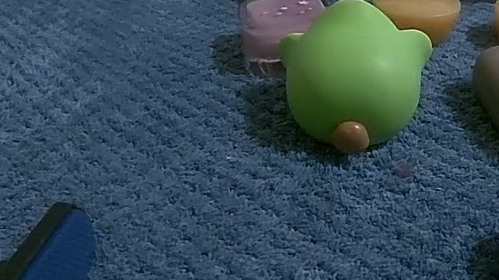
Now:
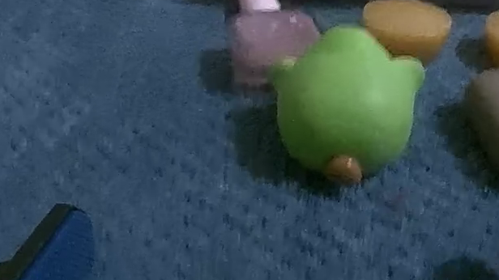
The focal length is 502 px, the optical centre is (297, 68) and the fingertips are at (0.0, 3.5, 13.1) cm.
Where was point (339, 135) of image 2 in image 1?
[346, 100]
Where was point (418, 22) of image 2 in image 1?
[427, 4]
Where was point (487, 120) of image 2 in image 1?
[495, 93]
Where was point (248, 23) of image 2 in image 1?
[259, 6]
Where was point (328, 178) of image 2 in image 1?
[336, 146]
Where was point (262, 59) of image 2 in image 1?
[273, 38]
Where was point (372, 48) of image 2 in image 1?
[379, 19]
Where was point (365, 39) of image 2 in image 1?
[373, 11]
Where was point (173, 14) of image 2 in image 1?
[187, 5]
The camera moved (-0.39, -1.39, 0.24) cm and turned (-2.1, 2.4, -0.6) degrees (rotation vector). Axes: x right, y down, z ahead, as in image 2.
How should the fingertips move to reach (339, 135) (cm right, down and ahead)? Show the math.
Same point in image 1: (346, 100)
Lens distortion: small
Without the rotation = (346, 100) rotated by (2.1, -2.4, 0.6) degrees = (325, 82)
Parallax in y = 82 − 135 = -53 px
Pixels from centre = 82 − 68 = 14 px
Depth = (focal length × move down − pixels from centre × move ahead) / parallax = (502 × (-1.39) − 14 × 0.24) / (-53) = (-697.78 − 3.36) / (-53) = -701.14 / (-53) = 13.2 cm
Right of the camera = (x − centre x) × depth / focal length = (339 − 297) × 13.2 / 502 = 1.1 cm
Down from the camera = (y − centre y) × depth / focal length = (135 − 68) × 13.2 / 502 = 1.8 cm
Offset = (right, down, depth) − fingertips = (1.1, 1.8, 13.2) − (0.0, 3.5, 13.1) = (1.1, -1.7, 0.1) cm
Would the fingertips close on that exact spot? maybe
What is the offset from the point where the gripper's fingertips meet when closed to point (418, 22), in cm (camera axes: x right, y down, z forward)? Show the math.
Same point in image 1: (427, 4)
Lens distortion: small
Without the rotation = (427, 4) rotated by (2.1, -2.4, 0.6) degrees = (406, -13)
Parallax in y = -13 − 22 = -35 px
Pixels from centre = -13 − 68 = -81 px
Depth = (focal length × move down − pixels from centre × move ahead) / parallax = (502 × (-1.39) − (-81) × 0.24) / (-35) = (-697.78 − (-19.44)) / (-35) = -678.34 / (-35) = 19.4 cm
Right of the camera = (x − centre x) × depth / focal length = (418 − 297) × 19.4 / 502 = 4.7 cm
Down from the camera = (y − centre y) × depth / focal length = (22 − 68) × 19.4 / 502 = -1.8 cm
Offset = (right, down, depth) − fingertips = (4.7, -1.8, 19.4) − (0.0, 3.5, 13.1) = (4.7, -5.3, 6.3) cm
Would the fingertips close on that exact spot? no
